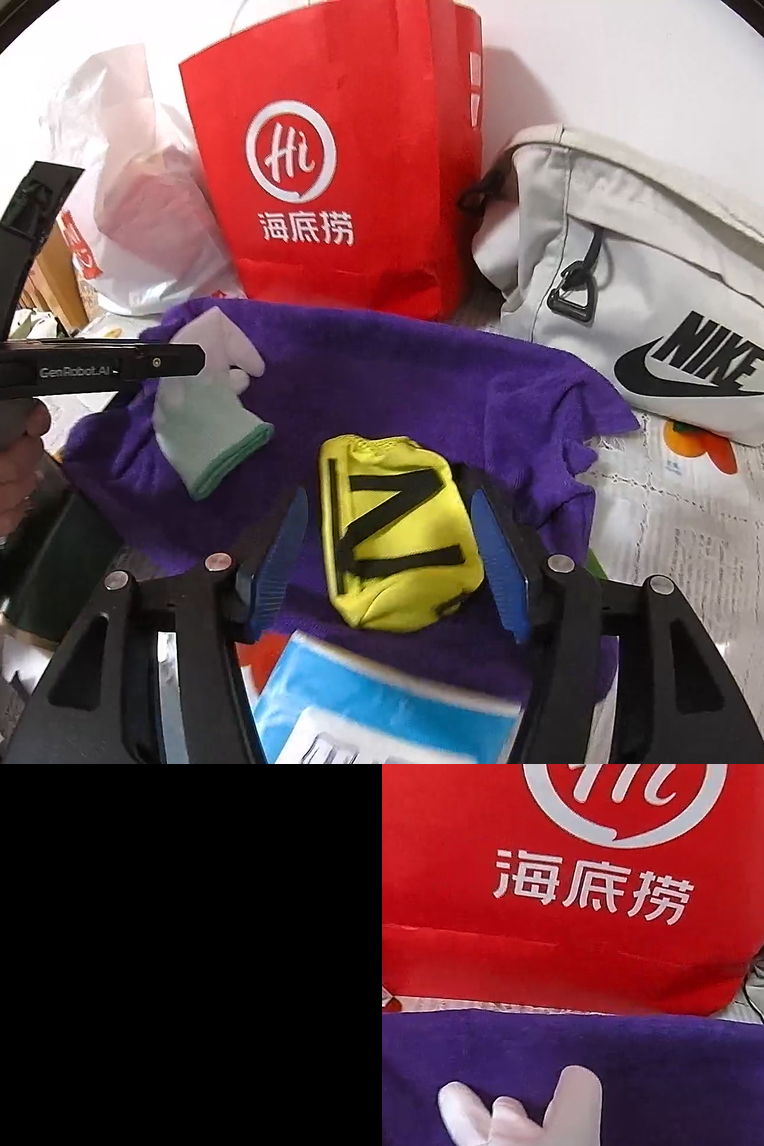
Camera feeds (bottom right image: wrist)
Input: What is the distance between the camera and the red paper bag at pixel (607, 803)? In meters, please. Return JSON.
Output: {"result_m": 0.174}
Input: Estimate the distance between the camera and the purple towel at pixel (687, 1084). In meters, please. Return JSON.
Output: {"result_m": 0.225}
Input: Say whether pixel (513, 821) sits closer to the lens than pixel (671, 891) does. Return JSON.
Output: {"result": true}
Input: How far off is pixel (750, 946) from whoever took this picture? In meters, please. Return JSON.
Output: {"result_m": 0.231}
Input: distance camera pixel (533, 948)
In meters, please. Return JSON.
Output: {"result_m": 0.221}
